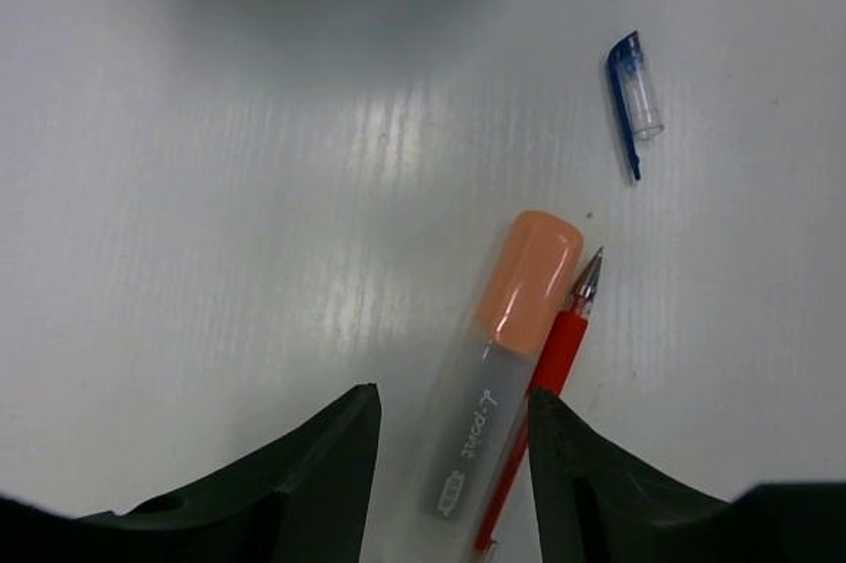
The physical width of the orange stub comes out to 0.9 inches.
The picture puts the orange stub at a depth of 7.0 inches.
The longest measurement of the orange stub is around 1.8 inches.
